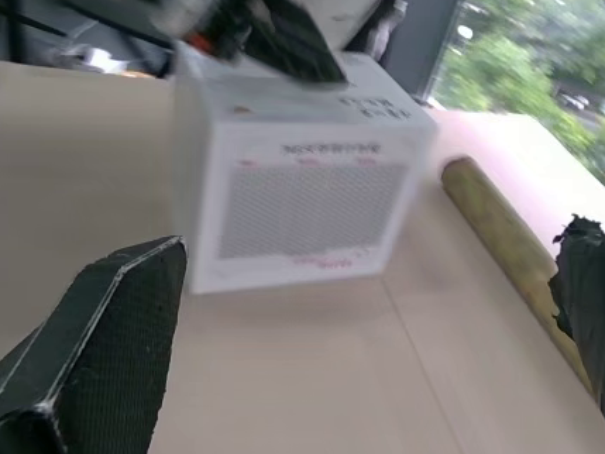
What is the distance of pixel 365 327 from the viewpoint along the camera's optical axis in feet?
1.381

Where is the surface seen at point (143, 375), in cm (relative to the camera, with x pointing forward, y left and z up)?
(8.1, 2.3, -2.1)

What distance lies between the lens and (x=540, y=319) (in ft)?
1.502

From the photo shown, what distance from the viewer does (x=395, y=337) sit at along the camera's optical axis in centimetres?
41.9

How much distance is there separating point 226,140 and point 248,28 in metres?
0.071

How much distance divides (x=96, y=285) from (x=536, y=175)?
2.193 feet

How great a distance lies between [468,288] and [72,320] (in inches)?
17.54

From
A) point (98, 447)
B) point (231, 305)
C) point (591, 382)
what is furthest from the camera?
point (231, 305)

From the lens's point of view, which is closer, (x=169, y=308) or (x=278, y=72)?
(x=169, y=308)

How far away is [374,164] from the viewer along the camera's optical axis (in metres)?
0.377

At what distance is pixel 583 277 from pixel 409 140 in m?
0.293

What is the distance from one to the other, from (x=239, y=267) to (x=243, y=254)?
1.1 cm

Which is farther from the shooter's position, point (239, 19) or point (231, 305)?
point (231, 305)

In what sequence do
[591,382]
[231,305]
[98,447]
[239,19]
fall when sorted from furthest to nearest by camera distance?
[231,305], [239,19], [591,382], [98,447]

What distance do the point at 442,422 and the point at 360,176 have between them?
17.2 cm

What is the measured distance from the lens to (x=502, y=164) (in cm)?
67.1

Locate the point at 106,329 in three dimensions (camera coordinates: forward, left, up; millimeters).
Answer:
(70, 24, -13)

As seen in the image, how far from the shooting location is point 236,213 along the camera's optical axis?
0.363 m

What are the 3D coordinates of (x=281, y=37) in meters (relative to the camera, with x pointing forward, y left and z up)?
(0.350, 0.013, 0.120)

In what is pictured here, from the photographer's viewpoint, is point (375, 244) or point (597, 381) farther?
point (375, 244)

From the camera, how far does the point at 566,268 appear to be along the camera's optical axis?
9.6cm

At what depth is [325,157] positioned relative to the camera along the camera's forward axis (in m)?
0.361

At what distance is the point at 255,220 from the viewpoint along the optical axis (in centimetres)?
37.1
